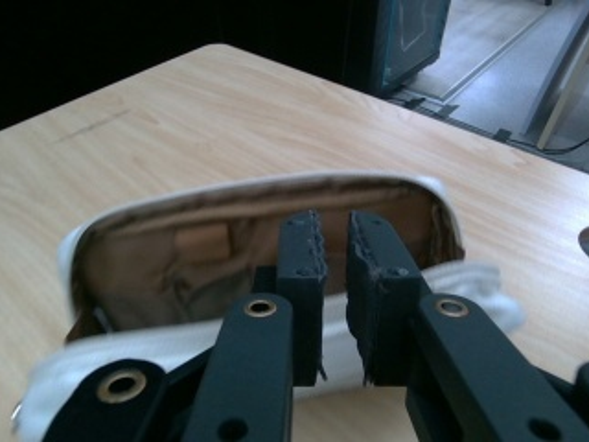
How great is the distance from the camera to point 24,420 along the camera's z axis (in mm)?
139

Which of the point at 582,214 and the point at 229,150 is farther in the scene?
the point at 229,150

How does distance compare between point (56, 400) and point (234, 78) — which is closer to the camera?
point (56, 400)

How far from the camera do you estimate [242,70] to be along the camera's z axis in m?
0.527

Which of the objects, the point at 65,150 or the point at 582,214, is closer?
the point at 582,214

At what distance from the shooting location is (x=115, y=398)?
0.054m

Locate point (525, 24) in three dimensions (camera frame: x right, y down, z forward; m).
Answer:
(1.307, -1.109, 2.229)

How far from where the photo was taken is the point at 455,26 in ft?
7.337

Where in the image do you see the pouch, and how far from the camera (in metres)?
[177,273], 0.203 metres

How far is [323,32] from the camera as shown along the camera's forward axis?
1348 mm

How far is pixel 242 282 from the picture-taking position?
0.213 m

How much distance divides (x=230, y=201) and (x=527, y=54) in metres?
2.287

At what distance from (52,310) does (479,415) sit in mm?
296

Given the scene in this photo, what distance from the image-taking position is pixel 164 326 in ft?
0.718

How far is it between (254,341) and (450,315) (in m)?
0.034

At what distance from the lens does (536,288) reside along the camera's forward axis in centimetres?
27.4

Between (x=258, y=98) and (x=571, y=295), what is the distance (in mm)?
365

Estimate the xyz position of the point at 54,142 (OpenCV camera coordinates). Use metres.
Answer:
(-0.251, -0.082, 0.419)
